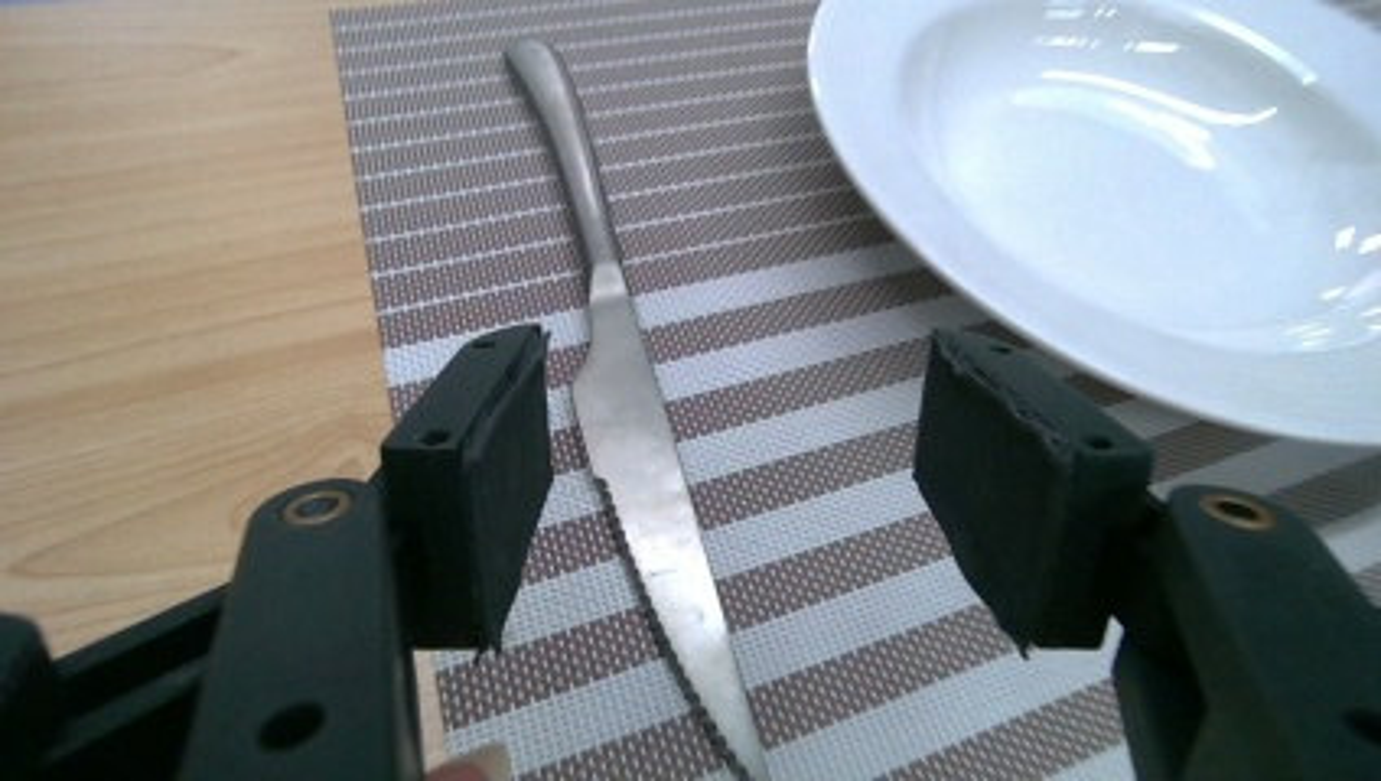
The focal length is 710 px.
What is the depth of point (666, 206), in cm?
21.1
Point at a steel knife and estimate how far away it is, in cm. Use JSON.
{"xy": [630, 424], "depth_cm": 16.8}
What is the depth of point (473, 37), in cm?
24.6
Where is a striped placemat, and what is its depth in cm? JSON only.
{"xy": [767, 245], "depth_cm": 20.6}
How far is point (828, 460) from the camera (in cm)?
17.0
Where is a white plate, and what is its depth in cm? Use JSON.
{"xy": [1141, 180], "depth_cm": 22.8}
